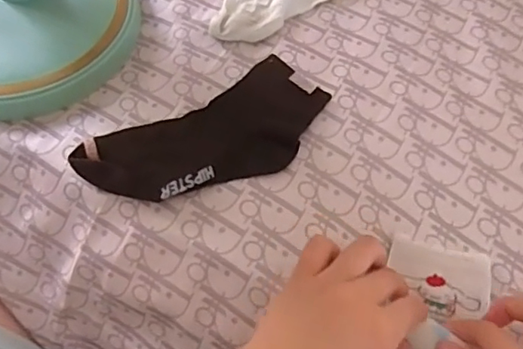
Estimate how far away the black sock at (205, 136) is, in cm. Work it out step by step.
Opposite edges: (105, 191), (324, 91)
Actual span ≈ 20.3 cm
Span in the image = √((324 - 105)² + (191 - 91)²) = 241 px
Focal length ≈ 520 px
Distance from the camera = focal length · actual span / span in the image = 520 · 20.3 / 241 = 43.8 cm
